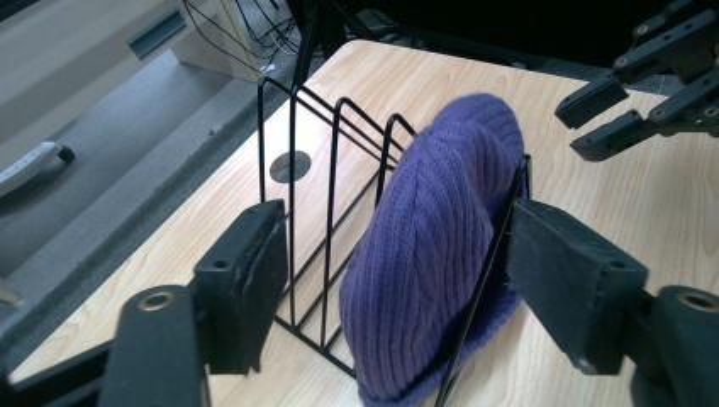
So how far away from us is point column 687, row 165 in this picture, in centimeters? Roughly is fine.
approx. 33 centimeters
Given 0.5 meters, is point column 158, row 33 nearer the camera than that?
nope
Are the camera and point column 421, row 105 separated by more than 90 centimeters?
nope
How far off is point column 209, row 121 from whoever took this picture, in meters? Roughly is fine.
approx. 1.47 meters
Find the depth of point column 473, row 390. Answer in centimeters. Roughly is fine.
approx. 26 centimeters
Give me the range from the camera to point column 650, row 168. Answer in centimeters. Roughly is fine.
approx. 33 centimeters
